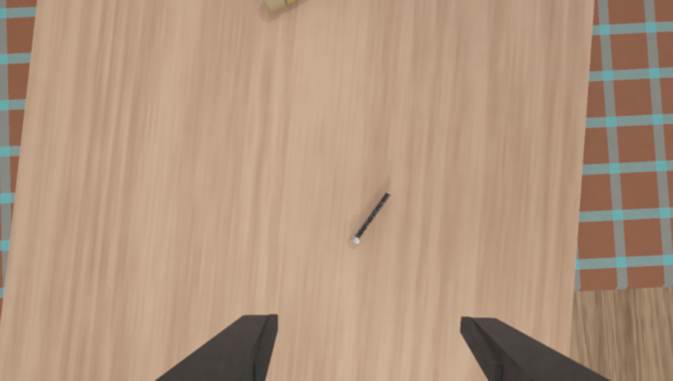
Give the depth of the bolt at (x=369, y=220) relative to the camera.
19.6 cm.
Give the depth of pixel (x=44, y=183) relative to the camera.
20.1 cm.
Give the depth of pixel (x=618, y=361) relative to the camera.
105.1 cm.
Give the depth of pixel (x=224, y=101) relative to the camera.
20.2 cm.
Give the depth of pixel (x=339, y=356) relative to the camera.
19.8 cm.
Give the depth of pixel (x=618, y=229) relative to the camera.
20.1 cm.
